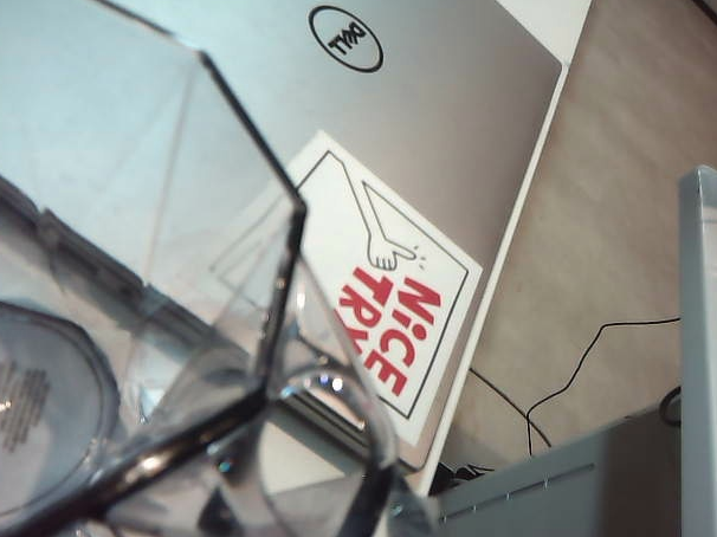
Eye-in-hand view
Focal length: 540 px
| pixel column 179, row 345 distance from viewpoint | 17 cm. |
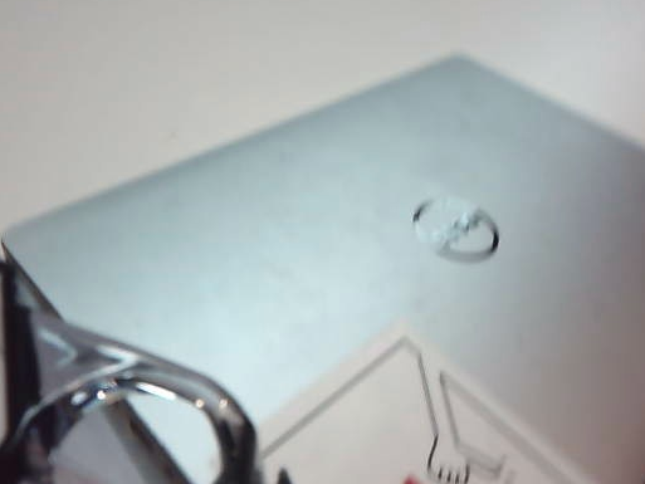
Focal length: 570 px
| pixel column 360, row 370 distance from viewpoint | 20 cm. |
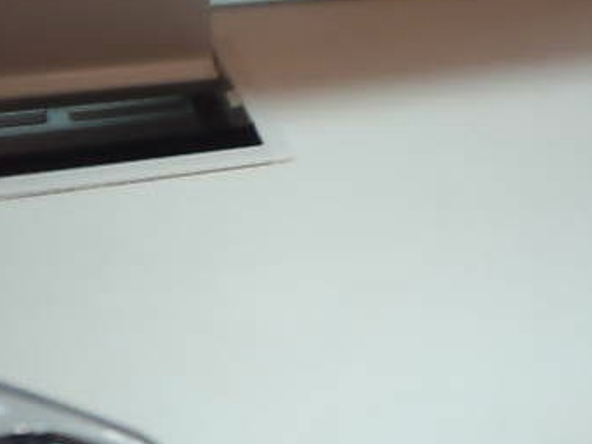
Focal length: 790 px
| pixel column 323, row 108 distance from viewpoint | 44 cm. |
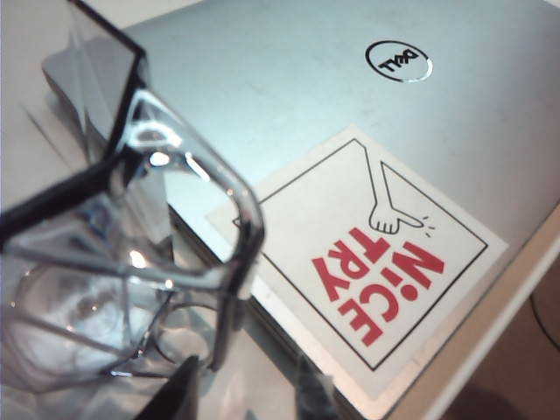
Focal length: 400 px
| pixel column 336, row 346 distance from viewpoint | 14 cm. |
